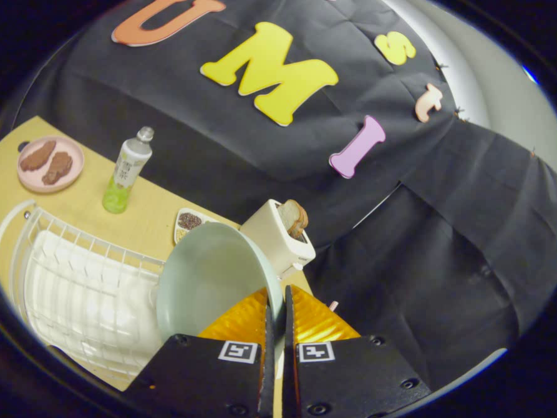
Operator: How far does the camera sit from point (215, 141) in centimeters? Reply in plain English.
Robot: Its depth is about 56.4 centimeters.
Operator: Locate the bottle and estimate the distance from the camera (centimeters).
Robot: (126, 170), 29.0 centimeters
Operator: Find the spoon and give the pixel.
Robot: This photo doesn't show any spoon.
Operator: How far off is point (127, 265) from whoever took this picture in centimeters? Reply in plain English.
Robot: Roughly 28.4 centimeters from the viewpoint.
Operator: Any plate in view?
Robot: Yes
